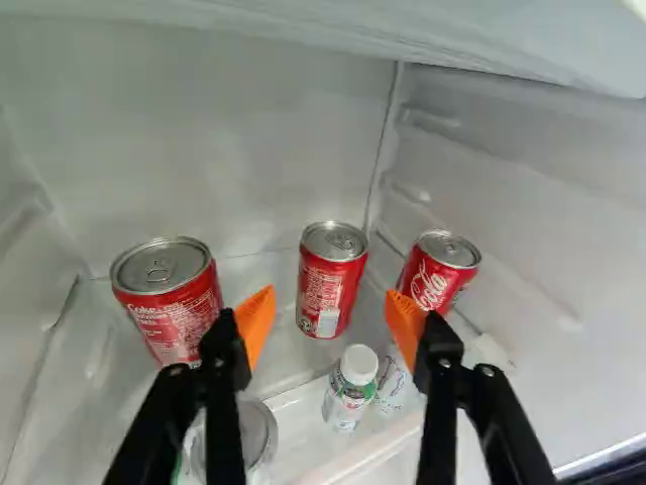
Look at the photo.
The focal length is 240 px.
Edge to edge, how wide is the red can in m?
Approx. 0.051 metres
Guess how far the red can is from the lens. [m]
Approx. 0.189 metres
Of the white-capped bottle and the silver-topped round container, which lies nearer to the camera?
The silver-topped round container
